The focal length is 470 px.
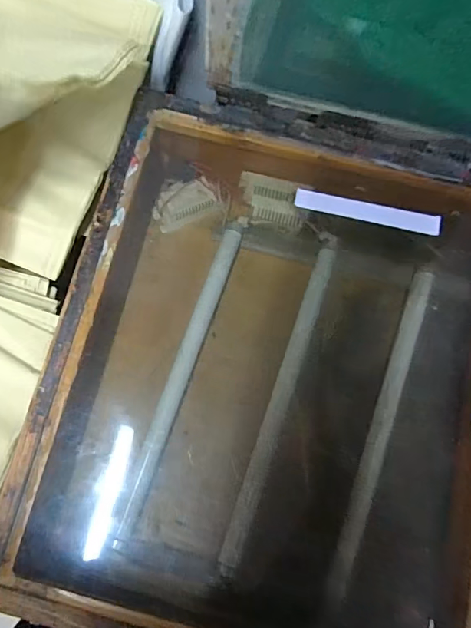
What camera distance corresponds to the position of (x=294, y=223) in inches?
26.00

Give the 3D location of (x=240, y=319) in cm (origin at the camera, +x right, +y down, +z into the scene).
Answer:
(0.2, 1.1, 64.1)

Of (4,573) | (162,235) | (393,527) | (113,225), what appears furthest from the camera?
(162,235)

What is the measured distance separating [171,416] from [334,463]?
23.9 cm

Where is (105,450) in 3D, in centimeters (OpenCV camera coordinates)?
(-17.3, 18.1, 58.4)

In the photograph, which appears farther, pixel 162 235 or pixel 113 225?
pixel 162 235

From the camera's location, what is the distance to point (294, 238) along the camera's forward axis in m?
0.68

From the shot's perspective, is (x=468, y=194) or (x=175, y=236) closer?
(x=468, y=194)

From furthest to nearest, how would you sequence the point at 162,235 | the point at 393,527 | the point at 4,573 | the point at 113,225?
the point at 162,235
the point at 393,527
the point at 113,225
the point at 4,573

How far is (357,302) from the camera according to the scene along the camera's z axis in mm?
696

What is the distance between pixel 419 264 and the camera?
2.242ft

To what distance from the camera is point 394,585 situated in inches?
22.18

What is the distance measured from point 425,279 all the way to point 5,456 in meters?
0.56

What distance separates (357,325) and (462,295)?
0.14 m

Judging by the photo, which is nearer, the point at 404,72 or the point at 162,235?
the point at 404,72

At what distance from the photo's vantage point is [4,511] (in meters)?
0.42

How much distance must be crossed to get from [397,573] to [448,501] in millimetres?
109

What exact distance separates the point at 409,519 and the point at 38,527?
0.45m

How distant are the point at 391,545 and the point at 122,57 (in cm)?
63.2

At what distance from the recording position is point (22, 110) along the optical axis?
1.244ft

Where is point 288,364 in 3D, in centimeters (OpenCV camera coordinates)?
(6.2, 6.7, 59.9)

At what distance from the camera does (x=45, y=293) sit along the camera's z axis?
0.56 metres

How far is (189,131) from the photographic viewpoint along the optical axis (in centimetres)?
59.1
